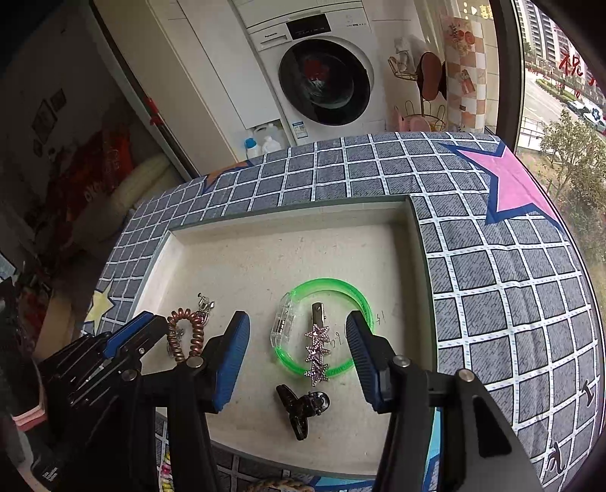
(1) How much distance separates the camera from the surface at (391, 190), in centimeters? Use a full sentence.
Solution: The range from the camera to the surface at (391, 190) is 23.9 centimeters.
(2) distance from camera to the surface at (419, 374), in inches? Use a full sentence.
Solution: In this image, the depth of the surface at (419, 374) is roughly 2.6 inches.
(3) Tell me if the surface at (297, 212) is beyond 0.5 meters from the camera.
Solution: no
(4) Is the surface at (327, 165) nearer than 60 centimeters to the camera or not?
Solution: yes
